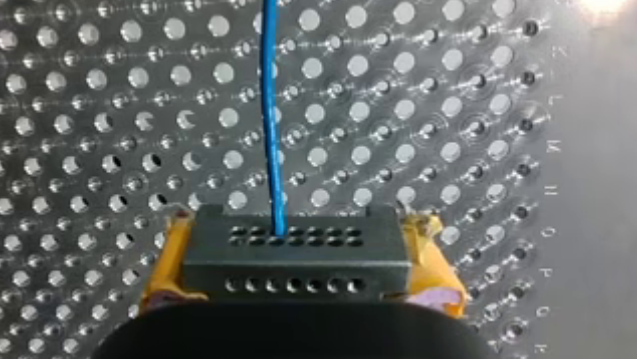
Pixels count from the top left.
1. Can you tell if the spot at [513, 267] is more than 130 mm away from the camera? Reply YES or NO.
YES
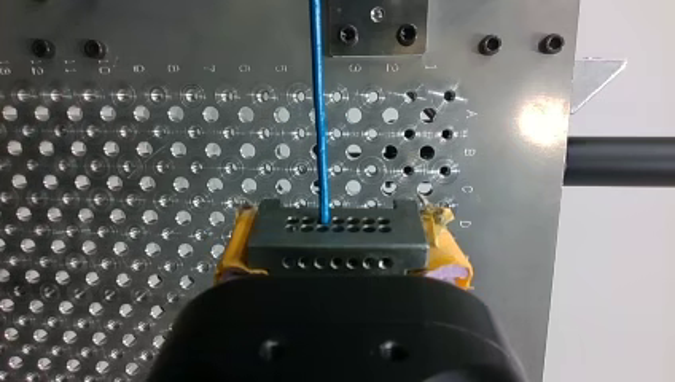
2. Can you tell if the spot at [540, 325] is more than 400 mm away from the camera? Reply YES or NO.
NO
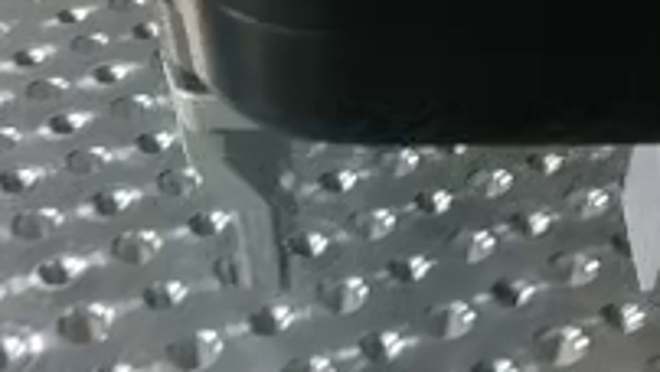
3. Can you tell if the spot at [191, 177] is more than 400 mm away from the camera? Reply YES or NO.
NO
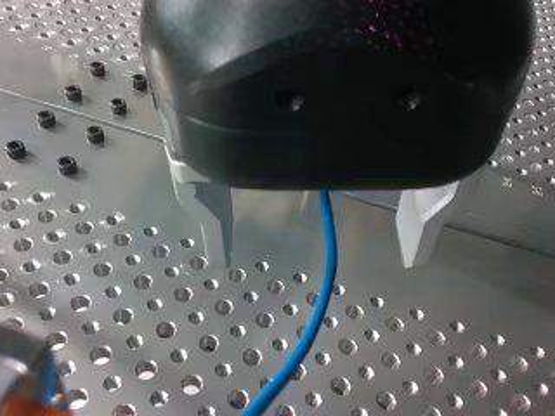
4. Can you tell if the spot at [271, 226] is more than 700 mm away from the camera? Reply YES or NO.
NO
